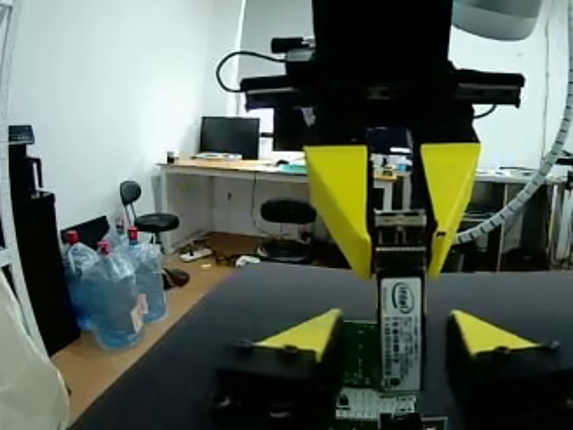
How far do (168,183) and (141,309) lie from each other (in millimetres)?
1377

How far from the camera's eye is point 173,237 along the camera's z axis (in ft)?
9.936

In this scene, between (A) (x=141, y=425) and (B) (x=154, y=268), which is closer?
(A) (x=141, y=425)

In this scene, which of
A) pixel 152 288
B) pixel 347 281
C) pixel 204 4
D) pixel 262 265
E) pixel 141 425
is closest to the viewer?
pixel 141 425

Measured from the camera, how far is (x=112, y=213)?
7.863 feet

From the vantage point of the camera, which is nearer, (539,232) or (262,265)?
(262,265)

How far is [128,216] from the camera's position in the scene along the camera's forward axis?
248.1 cm

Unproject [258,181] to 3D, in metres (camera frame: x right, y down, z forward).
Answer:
(-0.250, -0.285, 3.232)

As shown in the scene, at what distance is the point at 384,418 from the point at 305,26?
3241 millimetres

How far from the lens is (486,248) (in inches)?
98.67

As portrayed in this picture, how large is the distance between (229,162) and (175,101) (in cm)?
72.3

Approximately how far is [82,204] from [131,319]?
0.908 m

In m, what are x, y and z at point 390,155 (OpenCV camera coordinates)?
(0.785, -0.449, 2.664)

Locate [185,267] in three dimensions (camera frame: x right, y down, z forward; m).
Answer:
(-0.783, 0.398, 2.709)

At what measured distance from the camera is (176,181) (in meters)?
3.037

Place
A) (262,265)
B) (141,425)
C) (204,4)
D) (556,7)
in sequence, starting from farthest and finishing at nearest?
(204,4), (556,7), (262,265), (141,425)

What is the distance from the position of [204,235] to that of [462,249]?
228.6 cm

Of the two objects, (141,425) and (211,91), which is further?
(211,91)

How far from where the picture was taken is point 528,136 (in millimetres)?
2406

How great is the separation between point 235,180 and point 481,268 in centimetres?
223.6

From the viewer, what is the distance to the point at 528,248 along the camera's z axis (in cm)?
235.5

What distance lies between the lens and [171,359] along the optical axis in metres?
0.392

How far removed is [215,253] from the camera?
3025 mm
